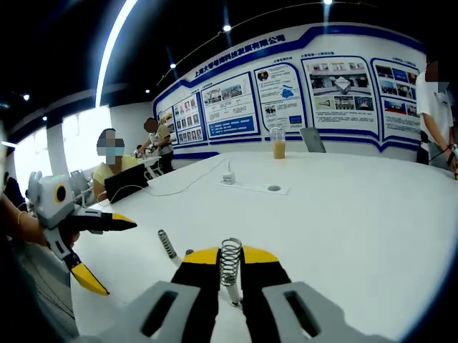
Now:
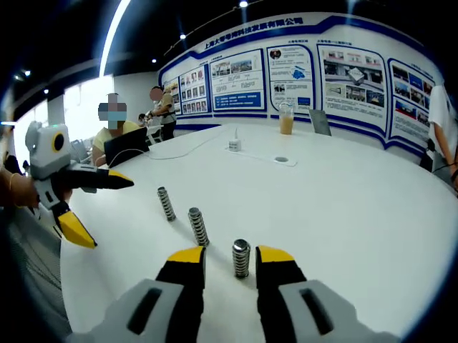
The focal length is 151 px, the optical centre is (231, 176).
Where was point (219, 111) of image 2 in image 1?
[214, 138]
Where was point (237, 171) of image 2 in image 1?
[231, 205]
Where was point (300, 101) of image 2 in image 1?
[291, 120]
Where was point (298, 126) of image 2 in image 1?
[292, 147]
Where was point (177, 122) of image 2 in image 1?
[175, 152]
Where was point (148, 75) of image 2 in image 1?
[143, 105]
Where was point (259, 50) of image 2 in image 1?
[247, 73]
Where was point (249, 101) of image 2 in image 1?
[242, 126]
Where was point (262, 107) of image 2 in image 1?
[255, 131]
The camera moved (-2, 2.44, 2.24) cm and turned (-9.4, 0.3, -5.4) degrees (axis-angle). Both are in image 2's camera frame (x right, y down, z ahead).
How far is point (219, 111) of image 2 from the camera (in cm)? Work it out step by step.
In image 1: (214, 138)
Lens distortion: too large to triangulate
Depth ~ 274.3 cm
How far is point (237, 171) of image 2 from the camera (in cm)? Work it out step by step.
In image 1: (231, 205)
Lens distortion: small
Without the rotation = (231, 205) rotated by (9.4, -0.3, 5.4) degrees = (229, 180)
Disparity in y = 180 - 171 = 9 px, too small to triangulate
Depth ~ 37.6 cm
